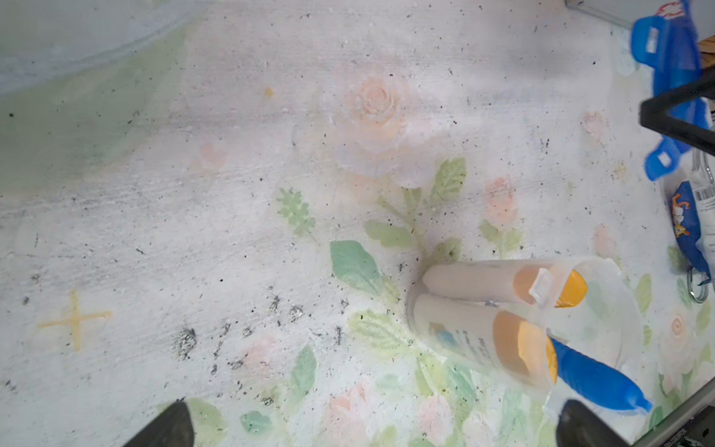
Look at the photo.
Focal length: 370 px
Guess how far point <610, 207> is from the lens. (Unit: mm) 414
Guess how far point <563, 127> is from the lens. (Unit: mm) 394
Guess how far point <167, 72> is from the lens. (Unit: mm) 248
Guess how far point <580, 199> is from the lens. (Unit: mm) 395
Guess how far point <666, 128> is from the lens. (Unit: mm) 219
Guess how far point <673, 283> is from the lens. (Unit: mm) 455
